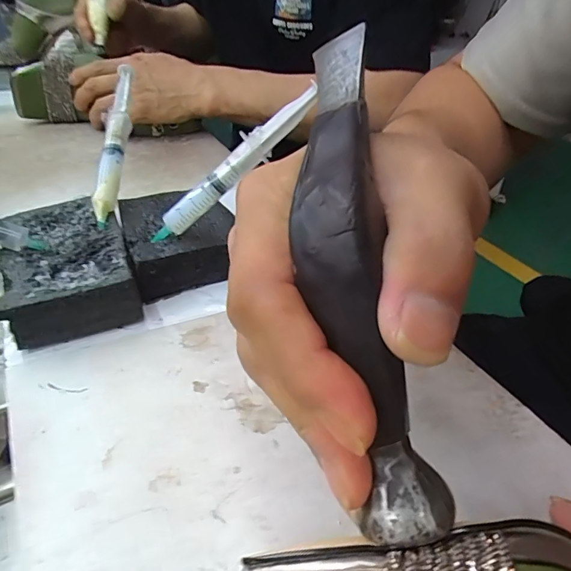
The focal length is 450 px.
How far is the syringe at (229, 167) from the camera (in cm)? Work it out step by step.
Edge pixels: (152, 242), (317, 85)
Real size: about 15.2 cm
Size in pixels = sqrt((317 - 152)^2 + (242 - 85)^2) = 228 px
Distance = focal length * real size / size in pixels = 450 * 15.2 / 228 = 30.0 cm
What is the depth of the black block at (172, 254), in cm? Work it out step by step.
Edge pixels: (121, 221), (233, 221)
Real size: about 8.6 cm
Size in pixels = 233 - 121 = 112 px
Distance = focal length * real size / size in pixels = 450 * 8.6 / 112 = 34.6 cm
